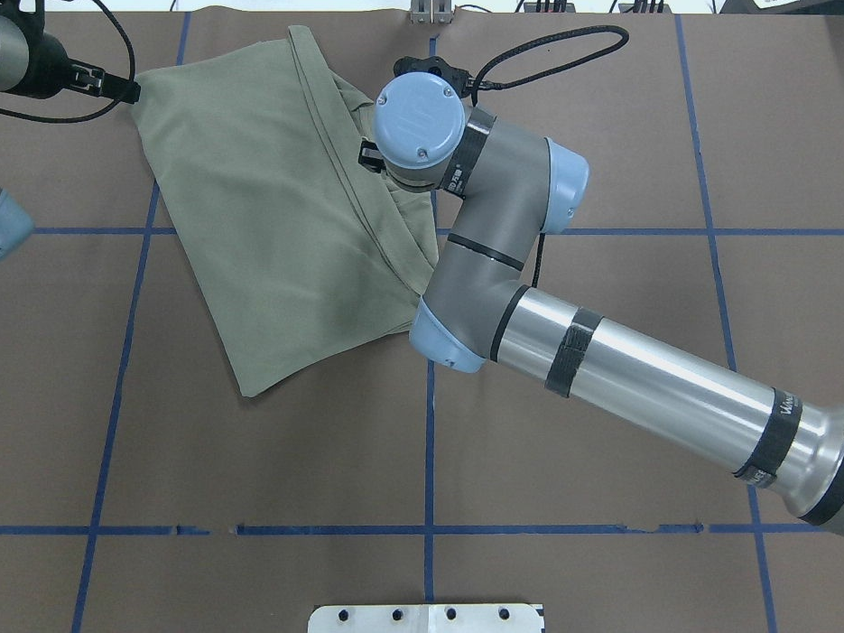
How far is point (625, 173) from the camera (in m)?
0.935
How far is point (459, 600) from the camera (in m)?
0.719
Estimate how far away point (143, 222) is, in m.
0.899
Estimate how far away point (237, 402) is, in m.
0.811
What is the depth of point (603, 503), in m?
0.768
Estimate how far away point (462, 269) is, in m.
0.552
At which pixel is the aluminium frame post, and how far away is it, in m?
(431, 2), 0.990 m
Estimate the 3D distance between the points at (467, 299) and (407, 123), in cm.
15.5
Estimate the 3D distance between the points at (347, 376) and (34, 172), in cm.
56.7
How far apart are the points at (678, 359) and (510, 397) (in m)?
0.335
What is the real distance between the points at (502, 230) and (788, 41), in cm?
78.9
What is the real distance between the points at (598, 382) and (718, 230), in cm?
49.7
